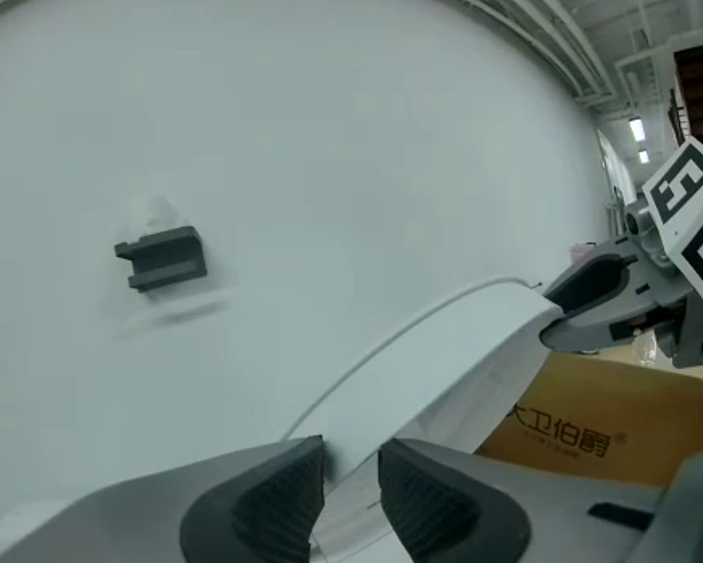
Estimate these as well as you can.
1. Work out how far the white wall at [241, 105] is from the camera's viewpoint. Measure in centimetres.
58.5 cm
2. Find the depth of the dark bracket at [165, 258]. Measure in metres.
0.493 m
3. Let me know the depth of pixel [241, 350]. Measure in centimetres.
55.7 cm
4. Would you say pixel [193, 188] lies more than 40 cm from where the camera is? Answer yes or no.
yes
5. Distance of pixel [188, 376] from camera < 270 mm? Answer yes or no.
no
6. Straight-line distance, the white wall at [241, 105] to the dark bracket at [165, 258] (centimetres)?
45.7 cm
